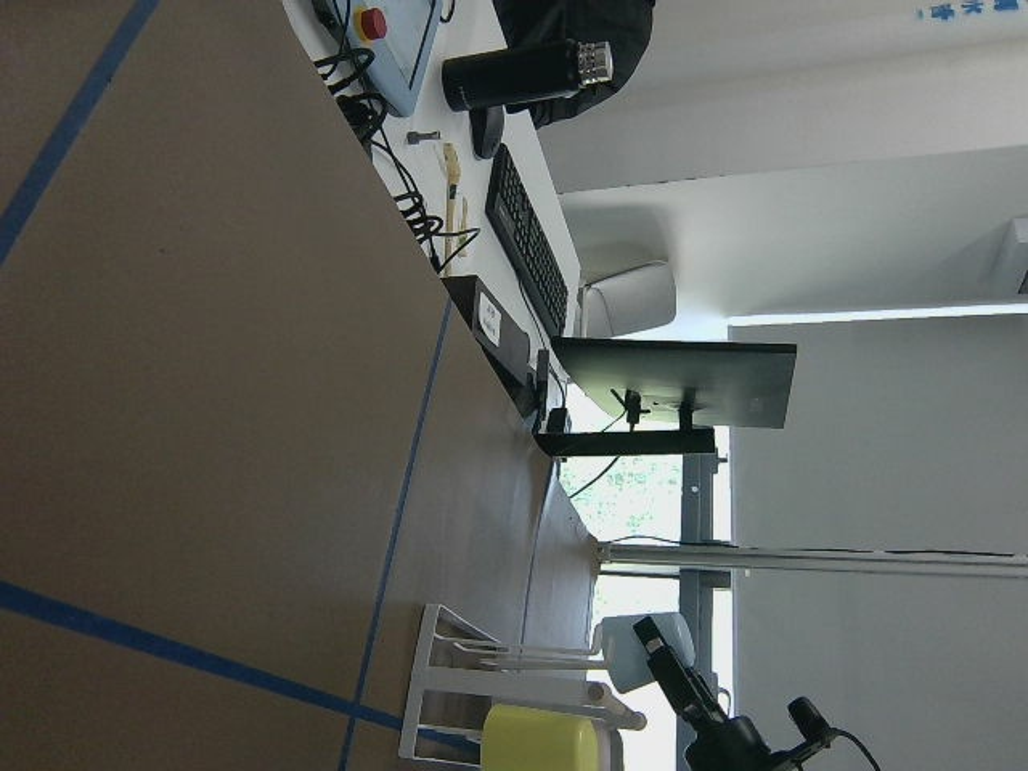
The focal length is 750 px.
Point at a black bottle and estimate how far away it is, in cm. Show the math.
Position in the image: (548, 71)
Edges: (443, 87), (611, 60)
Span in pixels = √((611 - 443)² + (87 - 60)²) = 170 px
True span ≈ 23.0 cm
Distance from the camera = focal length × true span / span in pixels = 750 × 23.0 / 170 = 101.5 cm
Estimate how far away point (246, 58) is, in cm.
46.8
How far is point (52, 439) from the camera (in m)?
0.335
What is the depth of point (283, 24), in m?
0.504
